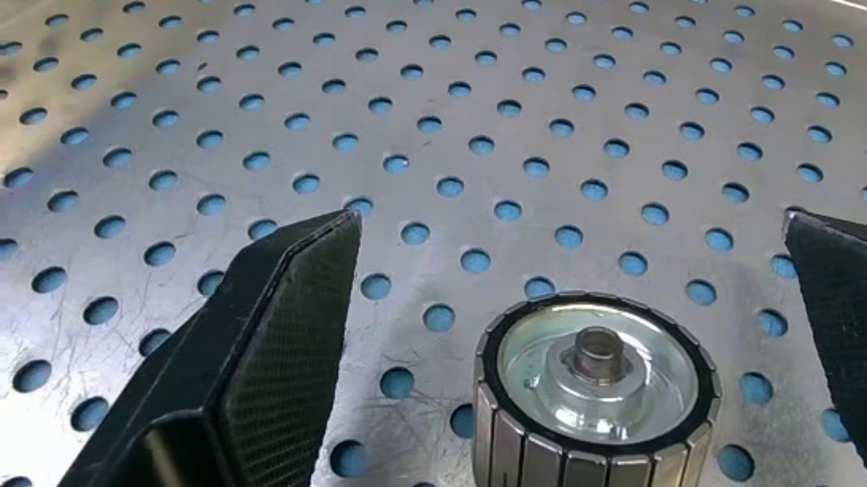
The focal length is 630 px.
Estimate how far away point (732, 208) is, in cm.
15.4
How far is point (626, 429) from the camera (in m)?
0.091
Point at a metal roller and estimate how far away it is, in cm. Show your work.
Pixel: (597, 392)
Edges: (477, 419), (714, 424)
Size in the image = sqrt((714 - 477)^2 + (424 - 419)^2) = 237 px
True size ≈ 3.6 cm
Depth = focal length * true size / size in the image = 630 * 3.6 / 237 = 9.6 cm
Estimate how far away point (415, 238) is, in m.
0.148
